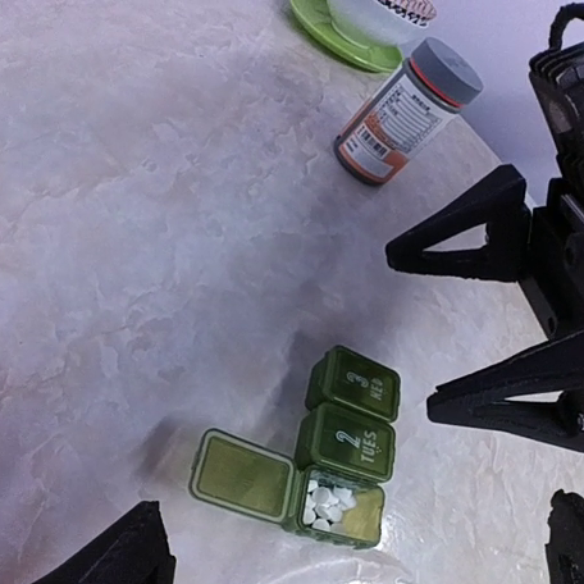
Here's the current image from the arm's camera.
### Would lining up on the cap at (x=441, y=67) mean heading right? (Y/N)
Y

### gripper pushed 11 centimeters where it points... still short of the cap at (x=441, y=67)? (Y/N)
Y

### Self-check: in my camera frame, up or down to aim at the cap at (x=441, y=67)?
up

